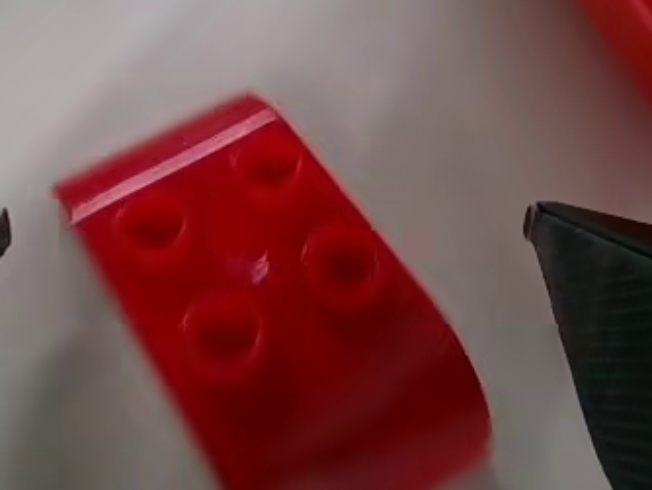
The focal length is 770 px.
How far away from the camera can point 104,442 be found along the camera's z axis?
3.87 inches

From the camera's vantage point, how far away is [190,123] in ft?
0.370

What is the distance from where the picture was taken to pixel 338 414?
0.294ft

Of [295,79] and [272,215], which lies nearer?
[272,215]

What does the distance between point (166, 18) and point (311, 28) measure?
2.6 centimetres

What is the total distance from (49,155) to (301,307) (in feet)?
0.173

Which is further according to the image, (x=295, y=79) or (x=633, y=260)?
(x=295, y=79)

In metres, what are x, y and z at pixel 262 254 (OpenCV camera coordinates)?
(-0.008, 0.001, 0.097)

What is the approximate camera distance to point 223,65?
12.9 cm

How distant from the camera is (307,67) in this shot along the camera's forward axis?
130 millimetres

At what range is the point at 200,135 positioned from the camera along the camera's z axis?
0.108m

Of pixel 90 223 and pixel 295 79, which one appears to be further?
pixel 295 79

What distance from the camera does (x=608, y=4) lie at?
11.3 centimetres

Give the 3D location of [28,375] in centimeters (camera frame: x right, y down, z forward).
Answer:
(-4.0, 1.8, 10.2)

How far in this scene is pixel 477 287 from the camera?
0.110 metres

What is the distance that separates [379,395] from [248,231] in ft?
0.084

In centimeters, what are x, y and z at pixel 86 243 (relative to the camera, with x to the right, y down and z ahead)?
(-3.1, 0.0, 9.8)

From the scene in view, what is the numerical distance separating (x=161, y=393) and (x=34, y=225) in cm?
3.3

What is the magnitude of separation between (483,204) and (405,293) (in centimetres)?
2.8

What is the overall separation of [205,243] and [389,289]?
24 mm

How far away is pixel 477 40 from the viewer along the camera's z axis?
0.438 feet
